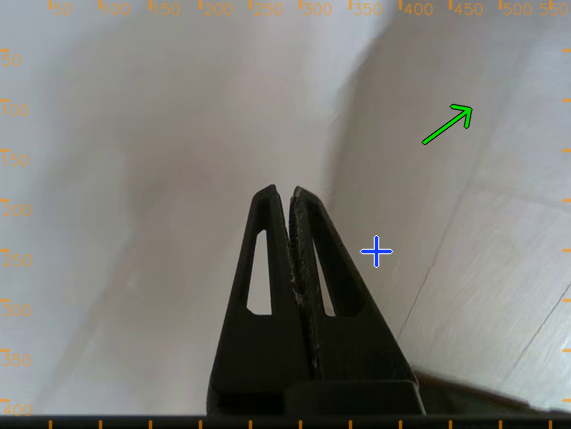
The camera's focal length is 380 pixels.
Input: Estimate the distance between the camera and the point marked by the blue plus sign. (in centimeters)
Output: Roughly 72.0 cm.
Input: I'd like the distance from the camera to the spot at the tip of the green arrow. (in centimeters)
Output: 59.0 cm from the camera.
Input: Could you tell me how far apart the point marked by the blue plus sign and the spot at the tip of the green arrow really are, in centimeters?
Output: approx 28.1 cm
